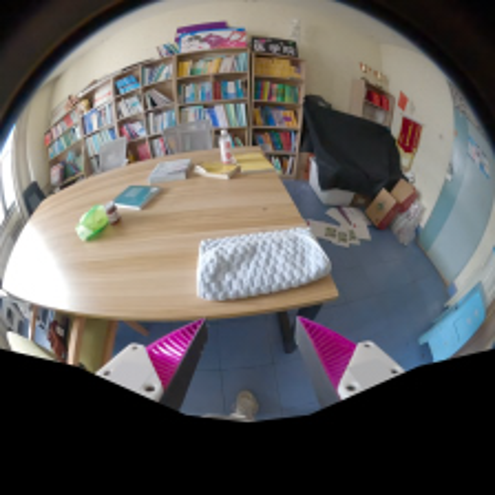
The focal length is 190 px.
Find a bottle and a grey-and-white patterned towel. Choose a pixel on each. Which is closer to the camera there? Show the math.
Bottle: pixel (224, 149), depth ≈ 93.9 cm
Grey-and-white patterned towel: pixel (264, 264), depth ≈ 49.9 cm
Comparison: 49.9 < 93.9
Closer: grey-and-white patterned towel
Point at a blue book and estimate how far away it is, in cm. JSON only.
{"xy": [138, 197], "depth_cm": 78.7}
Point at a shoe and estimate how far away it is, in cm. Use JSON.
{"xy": [244, 405], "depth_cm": 66.6}
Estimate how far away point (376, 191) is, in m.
1.741
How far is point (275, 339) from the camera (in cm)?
106.3
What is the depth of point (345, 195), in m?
1.932
